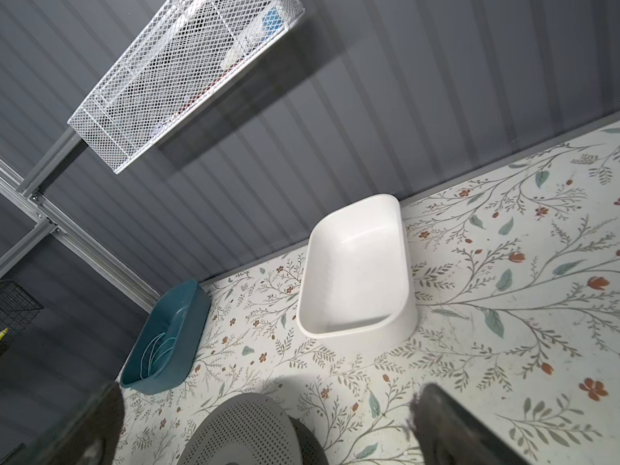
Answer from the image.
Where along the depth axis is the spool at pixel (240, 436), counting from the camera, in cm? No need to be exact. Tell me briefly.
Roughly 36 cm from the viewpoint.
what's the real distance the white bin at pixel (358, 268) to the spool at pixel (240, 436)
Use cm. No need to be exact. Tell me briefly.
Roughly 30 cm in a straight line.
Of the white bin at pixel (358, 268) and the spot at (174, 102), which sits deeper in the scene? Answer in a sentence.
I'd go with the white bin at pixel (358, 268).
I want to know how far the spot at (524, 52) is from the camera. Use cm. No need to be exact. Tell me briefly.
46 cm or so.
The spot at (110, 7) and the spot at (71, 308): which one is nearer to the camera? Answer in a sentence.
The spot at (110, 7) is closer.
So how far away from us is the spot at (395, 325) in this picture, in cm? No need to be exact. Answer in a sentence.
It's roughly 37 cm from the lens.
